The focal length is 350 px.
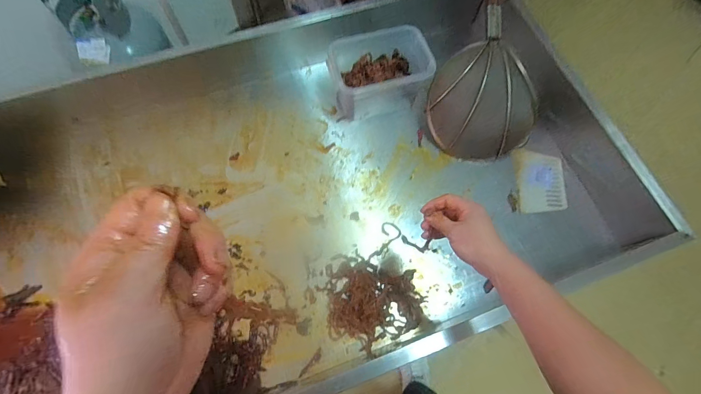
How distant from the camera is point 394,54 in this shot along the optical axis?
0.852 m

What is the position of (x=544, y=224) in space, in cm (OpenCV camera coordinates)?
(44.2, 6.3, 79.2)

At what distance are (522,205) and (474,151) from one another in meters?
0.169

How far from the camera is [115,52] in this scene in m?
0.963

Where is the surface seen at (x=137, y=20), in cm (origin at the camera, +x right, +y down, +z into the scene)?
(-61.2, -50.9, 99.6)

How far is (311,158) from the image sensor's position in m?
0.834

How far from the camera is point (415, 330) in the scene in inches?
27.76

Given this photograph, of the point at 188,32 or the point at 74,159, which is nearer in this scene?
the point at 74,159

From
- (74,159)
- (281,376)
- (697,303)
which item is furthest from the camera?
(697,303)

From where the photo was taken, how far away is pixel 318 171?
0.824 metres

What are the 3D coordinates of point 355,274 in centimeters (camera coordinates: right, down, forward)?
(1.1, 16.0, 71.8)

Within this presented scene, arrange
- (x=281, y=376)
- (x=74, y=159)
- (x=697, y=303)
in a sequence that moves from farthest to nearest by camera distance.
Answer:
(x=697, y=303)
(x=74, y=159)
(x=281, y=376)

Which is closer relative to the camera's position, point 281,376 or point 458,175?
point 281,376

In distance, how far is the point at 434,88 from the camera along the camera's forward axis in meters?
0.809

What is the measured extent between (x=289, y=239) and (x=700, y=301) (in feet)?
4.227

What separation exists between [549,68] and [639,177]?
30.2 cm

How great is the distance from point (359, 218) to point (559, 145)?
521 millimetres

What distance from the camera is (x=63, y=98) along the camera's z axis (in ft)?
2.499

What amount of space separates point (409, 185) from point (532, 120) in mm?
310

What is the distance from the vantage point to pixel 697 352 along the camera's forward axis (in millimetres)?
1085

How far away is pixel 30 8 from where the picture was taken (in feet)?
4.064

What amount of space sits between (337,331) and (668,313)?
1201 millimetres

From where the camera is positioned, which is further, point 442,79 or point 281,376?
point 442,79
